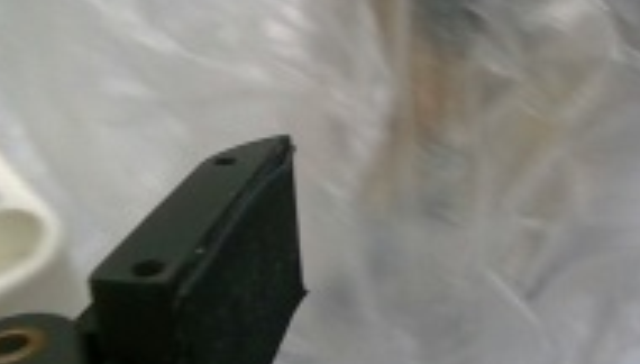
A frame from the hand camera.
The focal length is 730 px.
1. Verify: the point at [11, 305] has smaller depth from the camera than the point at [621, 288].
yes
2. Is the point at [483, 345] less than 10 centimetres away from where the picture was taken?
no
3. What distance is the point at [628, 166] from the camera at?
about 23.8 centimetres
